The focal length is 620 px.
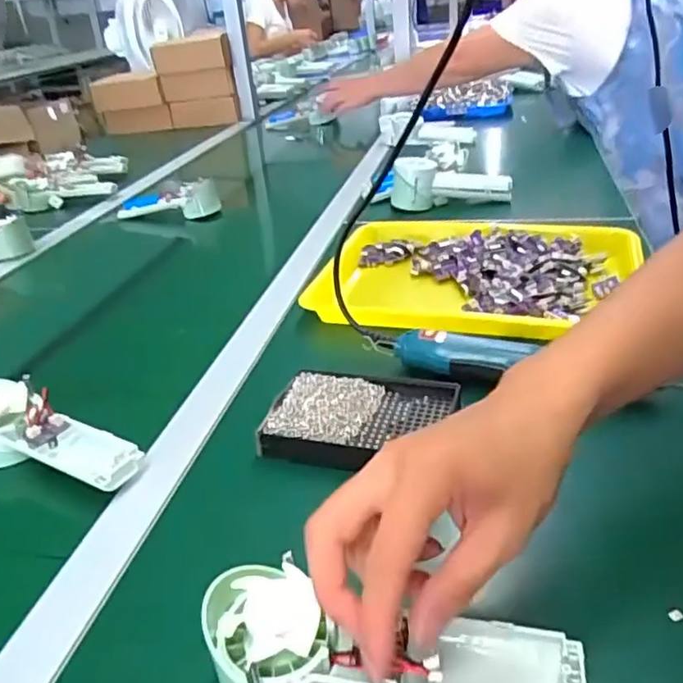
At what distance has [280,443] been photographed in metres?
0.46

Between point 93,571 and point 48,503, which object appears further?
point 48,503

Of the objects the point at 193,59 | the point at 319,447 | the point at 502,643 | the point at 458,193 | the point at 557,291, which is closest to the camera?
the point at 502,643

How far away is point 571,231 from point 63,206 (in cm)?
87.9

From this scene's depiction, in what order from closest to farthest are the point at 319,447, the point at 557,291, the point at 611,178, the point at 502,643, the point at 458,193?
the point at 502,643, the point at 319,447, the point at 557,291, the point at 458,193, the point at 611,178

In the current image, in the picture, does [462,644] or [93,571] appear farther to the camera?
[93,571]

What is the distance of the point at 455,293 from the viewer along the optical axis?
2.219 ft

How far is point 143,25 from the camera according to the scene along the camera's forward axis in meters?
2.25

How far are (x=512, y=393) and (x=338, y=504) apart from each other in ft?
0.35

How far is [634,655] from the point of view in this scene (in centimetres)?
31.6

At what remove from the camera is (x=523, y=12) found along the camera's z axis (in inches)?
43.13

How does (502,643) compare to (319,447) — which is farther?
(319,447)

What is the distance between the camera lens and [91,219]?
107.3cm

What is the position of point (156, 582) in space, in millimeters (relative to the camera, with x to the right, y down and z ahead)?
(-118, 154, 395)

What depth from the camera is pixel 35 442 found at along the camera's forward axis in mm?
475

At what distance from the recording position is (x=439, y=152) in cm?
101.0

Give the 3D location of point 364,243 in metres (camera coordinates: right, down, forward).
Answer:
(0.030, -0.126, 0.792)

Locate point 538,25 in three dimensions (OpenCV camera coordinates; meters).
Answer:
(0.343, -0.550, 1.077)

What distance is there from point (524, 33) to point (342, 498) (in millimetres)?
1049

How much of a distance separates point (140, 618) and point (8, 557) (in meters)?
0.18

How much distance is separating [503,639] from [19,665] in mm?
259

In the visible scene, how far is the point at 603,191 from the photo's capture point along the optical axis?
115.6 cm

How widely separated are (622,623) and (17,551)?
1.435ft
